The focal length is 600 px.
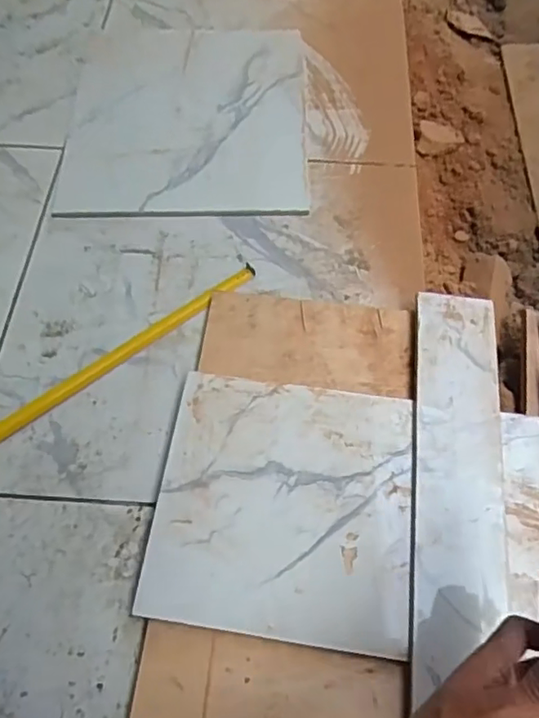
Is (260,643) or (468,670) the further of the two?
(260,643)

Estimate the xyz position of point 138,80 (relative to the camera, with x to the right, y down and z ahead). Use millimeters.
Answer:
(-205, -435, 931)

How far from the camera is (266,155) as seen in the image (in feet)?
2.74

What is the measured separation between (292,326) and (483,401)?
224mm

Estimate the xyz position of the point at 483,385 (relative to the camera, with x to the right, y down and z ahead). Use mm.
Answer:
(229, 29, 637)

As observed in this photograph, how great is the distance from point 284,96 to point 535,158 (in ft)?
1.55

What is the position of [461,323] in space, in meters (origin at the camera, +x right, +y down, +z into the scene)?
(0.217, -0.041, 0.674)

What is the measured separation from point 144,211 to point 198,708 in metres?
0.59

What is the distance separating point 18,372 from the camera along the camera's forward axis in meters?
0.68

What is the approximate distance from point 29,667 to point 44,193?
589 millimetres

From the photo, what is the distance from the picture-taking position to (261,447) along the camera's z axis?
2.003 ft

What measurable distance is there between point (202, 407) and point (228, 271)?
0.682 ft

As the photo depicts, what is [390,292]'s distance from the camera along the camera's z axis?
73.8 cm

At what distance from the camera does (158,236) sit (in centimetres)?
78.1

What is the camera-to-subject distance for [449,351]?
25.77 inches

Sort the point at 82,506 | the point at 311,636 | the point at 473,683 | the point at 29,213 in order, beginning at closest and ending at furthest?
the point at 473,683, the point at 311,636, the point at 82,506, the point at 29,213

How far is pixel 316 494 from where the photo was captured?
0.58 metres

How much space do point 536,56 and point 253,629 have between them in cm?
120.5

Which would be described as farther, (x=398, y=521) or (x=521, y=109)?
(x=521, y=109)

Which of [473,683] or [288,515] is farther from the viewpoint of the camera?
[288,515]

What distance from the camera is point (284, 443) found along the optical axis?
608mm

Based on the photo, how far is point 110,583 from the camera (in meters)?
0.57

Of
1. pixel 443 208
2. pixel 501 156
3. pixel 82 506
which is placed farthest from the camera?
pixel 501 156
